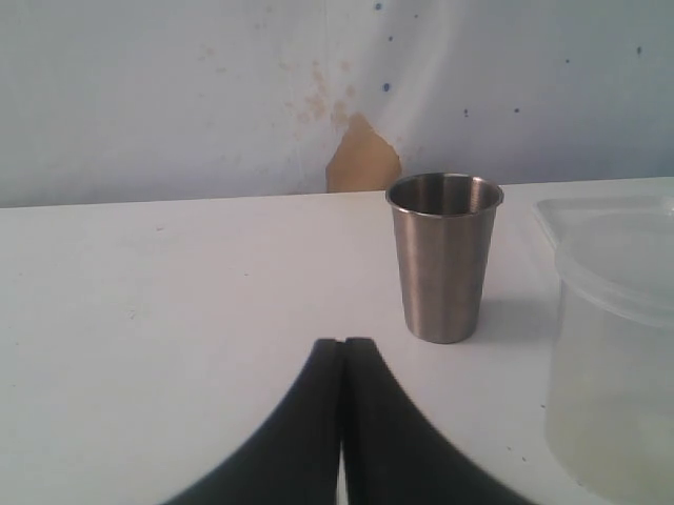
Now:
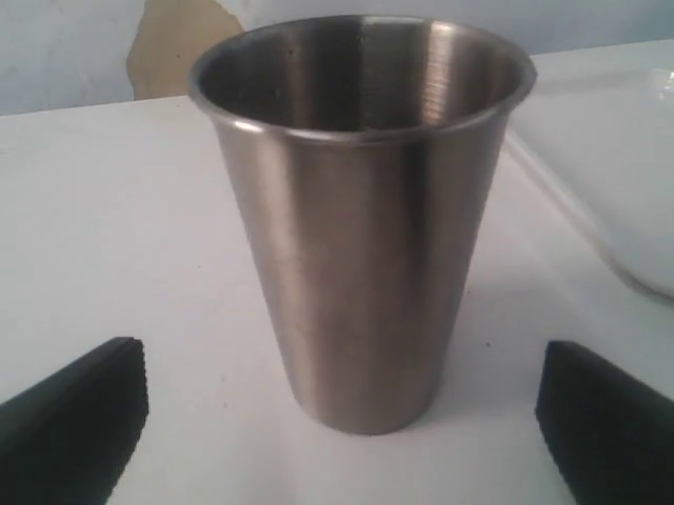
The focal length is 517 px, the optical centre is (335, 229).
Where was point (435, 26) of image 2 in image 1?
[474, 178]
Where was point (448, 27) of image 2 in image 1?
[478, 179]
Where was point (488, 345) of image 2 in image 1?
[504, 319]
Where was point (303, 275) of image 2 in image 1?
[416, 261]
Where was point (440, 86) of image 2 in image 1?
[475, 200]
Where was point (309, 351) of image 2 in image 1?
[417, 296]
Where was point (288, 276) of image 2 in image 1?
[411, 262]
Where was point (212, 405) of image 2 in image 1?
[375, 325]
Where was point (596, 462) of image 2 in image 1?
on the gripper
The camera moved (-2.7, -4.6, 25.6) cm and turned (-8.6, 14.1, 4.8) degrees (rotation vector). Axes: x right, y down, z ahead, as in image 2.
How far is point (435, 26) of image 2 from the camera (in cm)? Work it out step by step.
In image 1: (474, 178)
Lens distortion: small
Corrected for the turn = (474, 178) rotated by (8.6, -14.1, -4.8) degrees = (337, 94)
Disparity in x = 337 - 435 = -98 px
Pixels from centre = 337 - 335 = 2 px
Depth = (focal length × move right - pixels from centre × move ahead) / disparity = (517 × (-2.7) - 2 × 25.6) / (-98) = (-1395.9 - 51.2) / (-98) = -1447.1 / (-98) = 14.8 cm
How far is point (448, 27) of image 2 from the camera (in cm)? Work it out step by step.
In image 1: (478, 179)
Lens distortion: small
Corrected for the turn = (478, 179) rotated by (8.6, -14.1, -4.8) degrees = (341, 95)
Disparity in x = 341 - 448 = -107 px
Pixels from centre = 341 - 335 = 6 px
Depth = (focal length × move right - pixels from centre × move ahead) / disparity = (517 × (-2.7) - 6 × 25.6) / (-107) = (-1395.9 - 153.6) / (-107) = -1549.5 / (-107) = 14.5 cm
